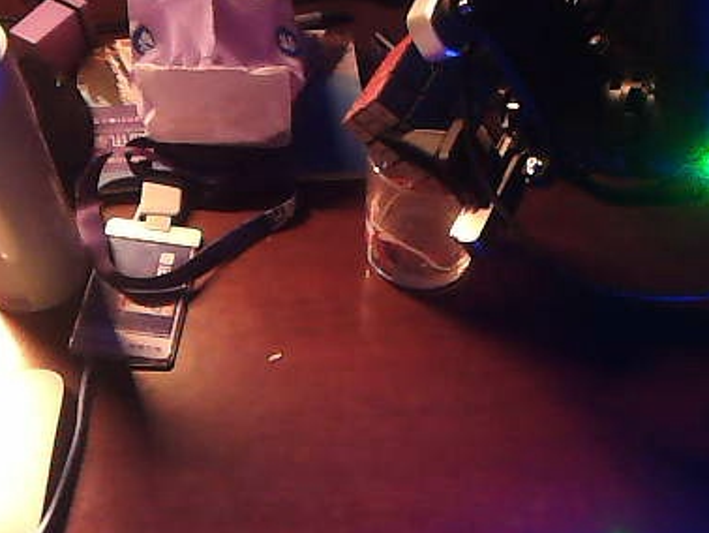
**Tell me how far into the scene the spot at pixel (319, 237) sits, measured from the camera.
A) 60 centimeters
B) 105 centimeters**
A

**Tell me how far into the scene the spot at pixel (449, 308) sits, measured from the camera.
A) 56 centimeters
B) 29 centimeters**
A

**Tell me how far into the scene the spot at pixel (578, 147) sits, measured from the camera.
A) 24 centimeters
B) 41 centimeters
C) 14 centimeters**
B

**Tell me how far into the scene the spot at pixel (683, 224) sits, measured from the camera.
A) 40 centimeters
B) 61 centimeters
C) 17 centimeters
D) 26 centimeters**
B

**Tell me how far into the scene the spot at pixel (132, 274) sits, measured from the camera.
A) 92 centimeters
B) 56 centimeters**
B

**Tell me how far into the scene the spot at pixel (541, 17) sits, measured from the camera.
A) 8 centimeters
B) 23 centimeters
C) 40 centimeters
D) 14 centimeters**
C

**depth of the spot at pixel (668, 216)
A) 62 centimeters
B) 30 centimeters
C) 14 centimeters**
A

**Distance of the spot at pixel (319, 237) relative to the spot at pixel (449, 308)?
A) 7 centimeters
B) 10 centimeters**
B

